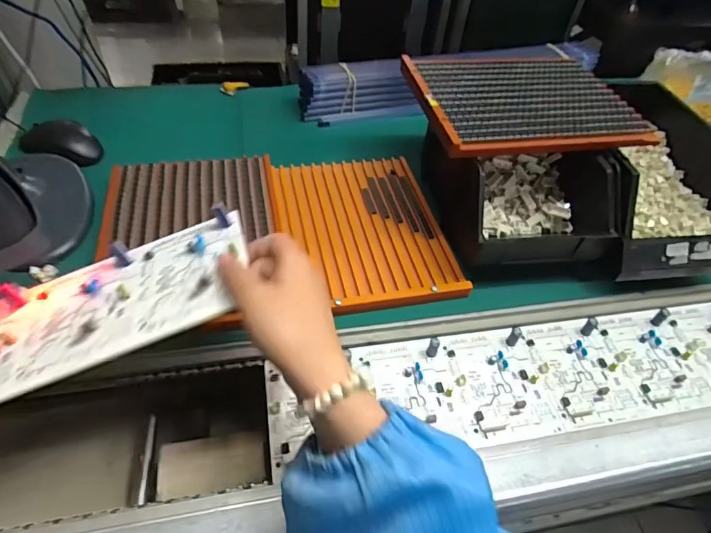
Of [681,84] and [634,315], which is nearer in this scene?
[634,315]

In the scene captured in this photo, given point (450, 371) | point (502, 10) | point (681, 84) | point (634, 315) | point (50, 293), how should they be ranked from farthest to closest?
point (502, 10) > point (681, 84) > point (634, 315) > point (450, 371) > point (50, 293)

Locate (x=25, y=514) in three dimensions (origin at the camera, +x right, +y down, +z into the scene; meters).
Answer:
(-0.320, 0.241, 0.435)

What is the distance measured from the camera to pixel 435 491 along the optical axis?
0.808 ft

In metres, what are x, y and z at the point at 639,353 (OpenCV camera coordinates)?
(0.289, 0.089, 0.456)

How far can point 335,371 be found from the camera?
26.8 centimetres

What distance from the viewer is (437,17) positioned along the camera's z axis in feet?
3.649

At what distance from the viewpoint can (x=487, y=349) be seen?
44.6 cm

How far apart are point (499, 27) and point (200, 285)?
112.7 cm

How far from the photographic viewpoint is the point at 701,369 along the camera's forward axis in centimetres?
44.8

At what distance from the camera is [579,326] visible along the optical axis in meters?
0.465

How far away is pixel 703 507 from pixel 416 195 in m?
1.180

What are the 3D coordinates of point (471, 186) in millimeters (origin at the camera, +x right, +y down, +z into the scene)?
(116, -80, 447)

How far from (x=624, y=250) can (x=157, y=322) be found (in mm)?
441

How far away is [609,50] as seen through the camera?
3.915 ft

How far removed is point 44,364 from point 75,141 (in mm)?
392

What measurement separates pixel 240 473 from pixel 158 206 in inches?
11.59

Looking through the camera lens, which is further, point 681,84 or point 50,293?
point 681,84

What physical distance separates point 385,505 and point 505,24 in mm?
1219

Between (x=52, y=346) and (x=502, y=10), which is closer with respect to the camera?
(x=52, y=346)

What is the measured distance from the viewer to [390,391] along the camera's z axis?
15.91 inches

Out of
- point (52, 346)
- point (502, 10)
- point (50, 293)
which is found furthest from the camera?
point (502, 10)

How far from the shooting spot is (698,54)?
636mm
